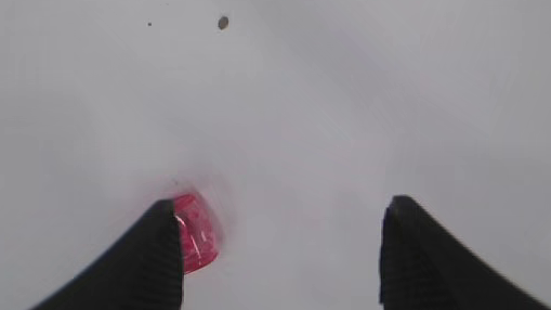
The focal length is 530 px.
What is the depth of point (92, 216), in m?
0.286
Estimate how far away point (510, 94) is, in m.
0.281
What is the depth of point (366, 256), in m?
0.291
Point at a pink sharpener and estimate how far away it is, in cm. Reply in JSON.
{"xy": [196, 234], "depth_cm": 27.5}
